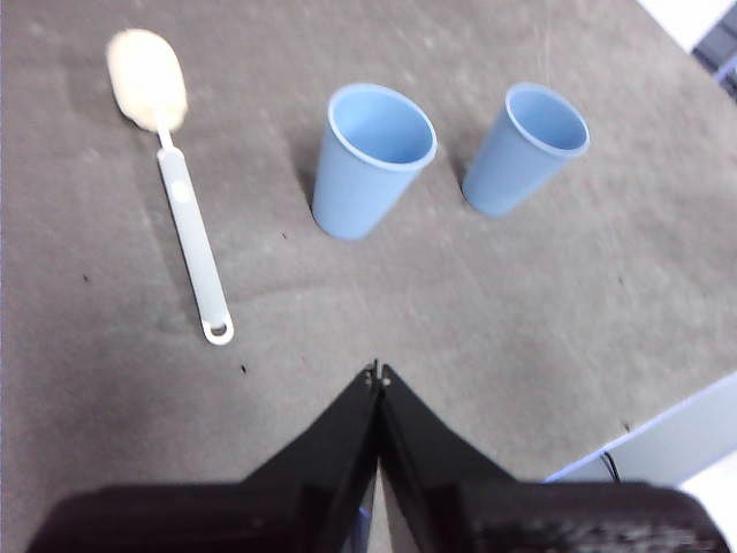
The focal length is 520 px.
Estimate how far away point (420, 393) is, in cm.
39.4
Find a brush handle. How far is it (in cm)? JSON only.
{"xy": [185, 210], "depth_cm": 38.7}
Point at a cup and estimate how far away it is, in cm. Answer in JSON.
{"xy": [380, 141], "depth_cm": 43.2}
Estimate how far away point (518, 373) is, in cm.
43.4
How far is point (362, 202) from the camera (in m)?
0.395
